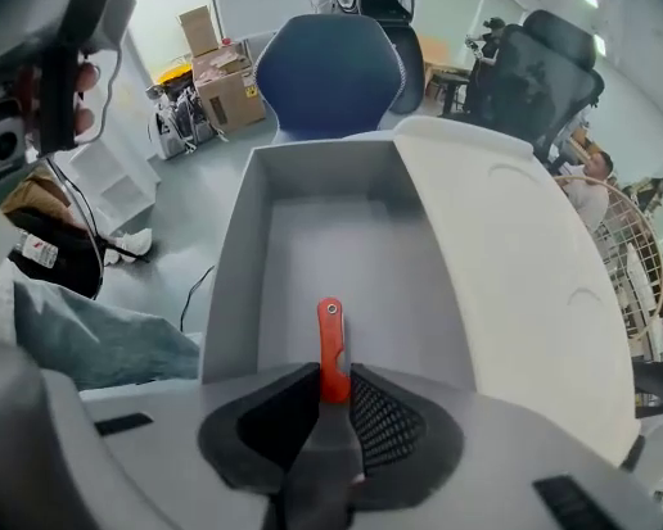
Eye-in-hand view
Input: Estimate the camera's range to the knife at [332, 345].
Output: Along the camera's viewing axis, the knife at [332, 345] is 4.3 inches out.
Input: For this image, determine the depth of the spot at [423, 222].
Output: In camera coordinates, the spot at [423, 222] has a depth of 6.0 inches.
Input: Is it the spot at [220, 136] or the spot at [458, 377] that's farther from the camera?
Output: Measured from the camera, the farther of the spot at [220, 136] and the spot at [458, 377] is the spot at [220, 136].
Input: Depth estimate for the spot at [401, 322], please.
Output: The range from the camera to the spot at [401, 322] is 4.8 inches.
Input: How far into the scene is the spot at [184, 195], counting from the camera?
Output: Measured from the camera, the spot at [184, 195] is 46.7 inches away.
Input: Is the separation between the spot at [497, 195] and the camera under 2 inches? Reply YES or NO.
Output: NO
